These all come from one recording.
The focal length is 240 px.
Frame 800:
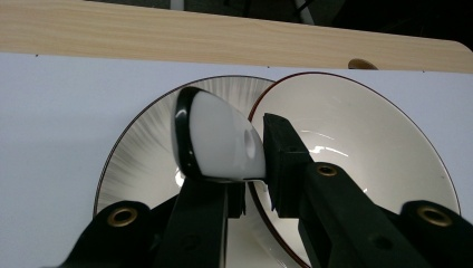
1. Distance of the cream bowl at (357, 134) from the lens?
~0.162 metres.
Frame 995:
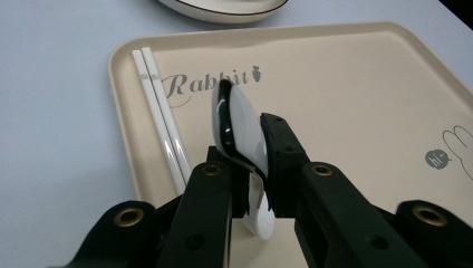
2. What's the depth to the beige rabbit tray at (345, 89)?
~0.252 metres.
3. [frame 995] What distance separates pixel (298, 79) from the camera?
~0.241 metres.
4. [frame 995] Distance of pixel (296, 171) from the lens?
~0.082 metres.
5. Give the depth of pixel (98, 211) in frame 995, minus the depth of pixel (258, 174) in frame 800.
0.061 metres.
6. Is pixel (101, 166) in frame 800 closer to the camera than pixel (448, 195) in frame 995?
Yes.
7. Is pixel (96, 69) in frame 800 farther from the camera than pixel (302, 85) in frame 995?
No.
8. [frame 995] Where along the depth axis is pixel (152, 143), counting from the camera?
~0.173 metres.
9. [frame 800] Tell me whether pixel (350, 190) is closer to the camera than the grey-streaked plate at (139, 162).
Yes.
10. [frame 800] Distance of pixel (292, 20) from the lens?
~1.407 metres.
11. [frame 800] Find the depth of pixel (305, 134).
~0.169 metres.
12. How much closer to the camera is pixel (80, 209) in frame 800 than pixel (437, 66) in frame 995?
0.162 metres.
